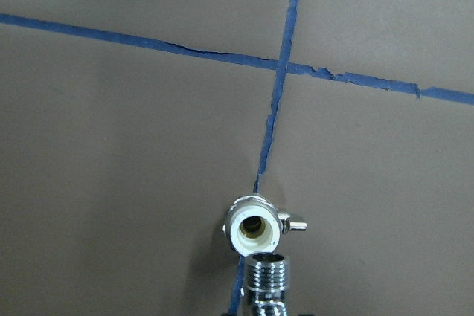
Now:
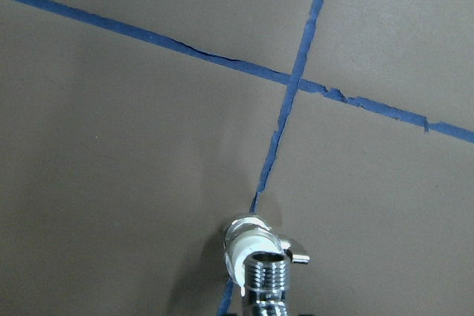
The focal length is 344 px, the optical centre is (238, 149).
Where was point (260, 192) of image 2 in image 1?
[261, 174]
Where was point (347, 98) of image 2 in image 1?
[335, 75]
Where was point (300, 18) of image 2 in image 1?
[282, 6]
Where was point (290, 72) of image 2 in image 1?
[277, 58]
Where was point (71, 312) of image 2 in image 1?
[96, 304]
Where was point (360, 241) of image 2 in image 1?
[365, 212]
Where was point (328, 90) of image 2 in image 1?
[316, 70]
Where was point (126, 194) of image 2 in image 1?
[136, 188]
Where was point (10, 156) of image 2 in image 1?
[32, 164]
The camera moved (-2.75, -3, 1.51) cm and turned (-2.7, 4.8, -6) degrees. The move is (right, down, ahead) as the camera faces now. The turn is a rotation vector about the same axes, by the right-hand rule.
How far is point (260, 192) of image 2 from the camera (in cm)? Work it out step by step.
In image 1: (261, 174)
Lens distortion: small
Without the rotation = (261, 174) rotated by (2.7, -4.8, 6) degrees = (230, 158)
Parallax in y = 158 - 192 = -34 px
Pixels from centre = 158 - 149 = 9 px
Depth = (focal length · move down - pixels from centre · move ahead) / parallax = (344 · (-3) - 9 · 1.51) / (-34) = (-1032 - 13.59) / (-34) = -1045.59 / (-34) = 30.8 cm
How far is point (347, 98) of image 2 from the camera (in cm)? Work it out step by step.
In image 1: (335, 75)
Lens distortion: small
Without the rotation = (335, 75) rotated by (2.7, -4.8, 6) degrees = (313, 69)
Parallax in x = 313 - 347 = -34 px
Pixels from centre = 313 - 238 = 75 px
Depth = (focal length · move right - pixels from centre · move ahead) / parallax = (344 · (-2.75) - 75 · 1.51) / (-34) = (-946 - 113.25) / (-34) = -1059.25 / (-34) = 31.2 cm
